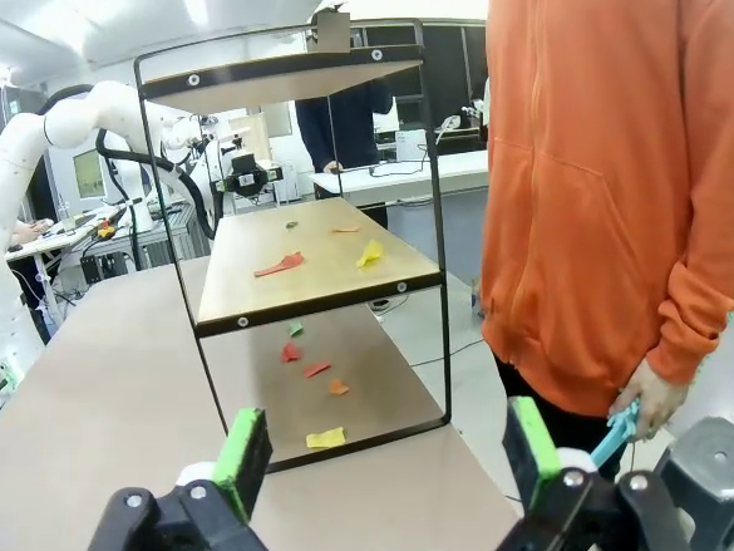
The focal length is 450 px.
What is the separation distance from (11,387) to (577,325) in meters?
1.096

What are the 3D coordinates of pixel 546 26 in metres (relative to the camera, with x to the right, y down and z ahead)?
(0.221, -0.303, 0.465)

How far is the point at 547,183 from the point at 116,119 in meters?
0.881

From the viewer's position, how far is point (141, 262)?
2326mm

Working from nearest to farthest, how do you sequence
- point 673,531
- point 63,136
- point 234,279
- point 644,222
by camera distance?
1. point 673,531
2. point 234,279
3. point 644,222
4. point 63,136

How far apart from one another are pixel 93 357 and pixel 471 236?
2.757 m

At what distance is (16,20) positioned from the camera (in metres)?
2.783

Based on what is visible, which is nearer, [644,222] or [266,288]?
[266,288]

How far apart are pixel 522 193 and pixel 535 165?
49 mm

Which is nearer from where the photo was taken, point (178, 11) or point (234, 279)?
point (234, 279)

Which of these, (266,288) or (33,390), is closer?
(266,288)

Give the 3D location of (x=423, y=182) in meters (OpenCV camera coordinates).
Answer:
(0.245, -0.402, 1.921)

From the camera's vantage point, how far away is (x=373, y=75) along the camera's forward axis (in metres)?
0.348

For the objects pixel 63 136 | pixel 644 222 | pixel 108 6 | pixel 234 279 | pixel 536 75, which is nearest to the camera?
pixel 234 279

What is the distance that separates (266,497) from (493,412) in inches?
57.99

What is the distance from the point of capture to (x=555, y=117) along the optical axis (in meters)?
0.497

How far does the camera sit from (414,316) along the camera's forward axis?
2467 mm

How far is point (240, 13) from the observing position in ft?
14.235

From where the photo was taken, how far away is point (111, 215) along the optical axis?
2.599m

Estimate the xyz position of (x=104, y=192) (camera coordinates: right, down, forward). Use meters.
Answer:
(-1.930, -0.613, 2.912)

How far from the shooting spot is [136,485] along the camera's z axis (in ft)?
1.217

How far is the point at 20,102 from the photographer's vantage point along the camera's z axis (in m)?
4.090

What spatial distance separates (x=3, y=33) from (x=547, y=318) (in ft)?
16.206
